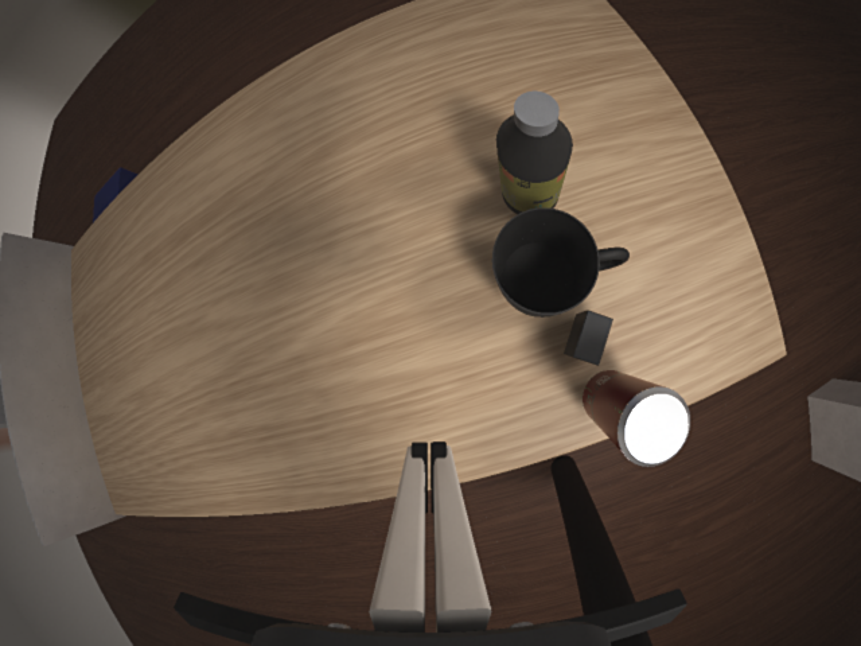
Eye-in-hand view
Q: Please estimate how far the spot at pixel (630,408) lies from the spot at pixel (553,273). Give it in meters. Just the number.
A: 0.170
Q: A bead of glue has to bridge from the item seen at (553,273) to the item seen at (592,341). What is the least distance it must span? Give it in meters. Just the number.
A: 0.009
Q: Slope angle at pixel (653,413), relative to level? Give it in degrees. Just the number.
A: 0
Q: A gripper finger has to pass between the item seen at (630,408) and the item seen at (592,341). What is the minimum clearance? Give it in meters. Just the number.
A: 0.016
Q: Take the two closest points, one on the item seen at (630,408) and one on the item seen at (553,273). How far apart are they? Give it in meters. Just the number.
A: 0.067
